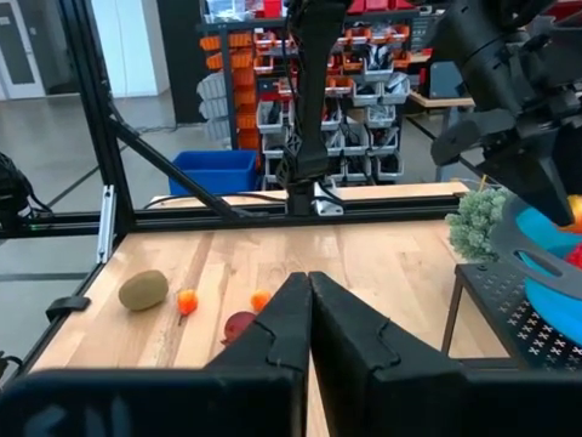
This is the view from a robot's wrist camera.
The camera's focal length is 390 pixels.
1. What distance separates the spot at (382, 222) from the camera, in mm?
784 millimetres
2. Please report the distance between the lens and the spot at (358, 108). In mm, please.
2358 millimetres
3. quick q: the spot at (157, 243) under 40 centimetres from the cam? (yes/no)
No
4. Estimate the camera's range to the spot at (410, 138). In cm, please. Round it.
385 centimetres
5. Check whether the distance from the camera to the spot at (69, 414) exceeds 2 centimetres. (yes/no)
Yes
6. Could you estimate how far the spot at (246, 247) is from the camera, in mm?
723 millimetres
